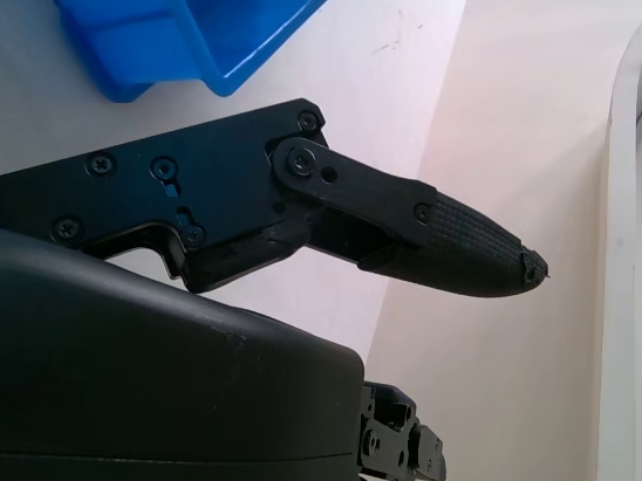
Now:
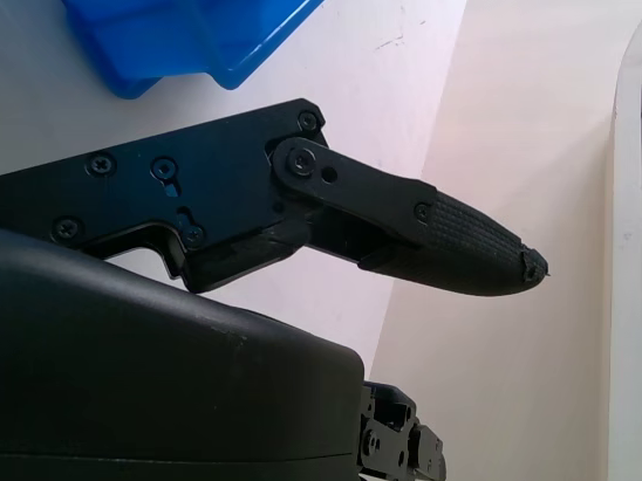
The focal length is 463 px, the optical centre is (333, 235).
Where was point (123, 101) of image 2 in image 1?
[117, 104]
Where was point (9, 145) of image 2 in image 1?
[3, 149]
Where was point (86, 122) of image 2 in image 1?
[80, 126]
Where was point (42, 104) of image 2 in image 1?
[36, 108]
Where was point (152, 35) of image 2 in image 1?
[147, 41]
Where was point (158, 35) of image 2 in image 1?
[153, 41]
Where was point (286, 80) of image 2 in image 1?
[282, 83]
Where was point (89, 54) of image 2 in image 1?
[84, 58]
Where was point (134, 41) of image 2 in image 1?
[128, 46]
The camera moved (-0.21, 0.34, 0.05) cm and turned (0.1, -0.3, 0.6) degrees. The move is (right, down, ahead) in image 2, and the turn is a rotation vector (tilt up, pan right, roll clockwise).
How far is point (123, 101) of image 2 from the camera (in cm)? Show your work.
In image 1: (117, 104)
Lens distortion: small
Without the rotation = (117, 104) rotated by (-0.1, 0.3, -0.6) degrees = (119, 107)
Shift in y = 107 - 101 = 6 px, too small to triangulate
Estimated depth ≈ 23.5 cm
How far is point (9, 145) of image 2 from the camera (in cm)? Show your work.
In image 1: (3, 149)
Lens distortion: small
Without the rotation = (3, 149) rotated by (-0.1, 0.3, -0.6) degrees = (6, 154)
Shift in y = 154 - 145 = 9 px, too small to triangulate
Estimated depth ≈ 19.3 cm
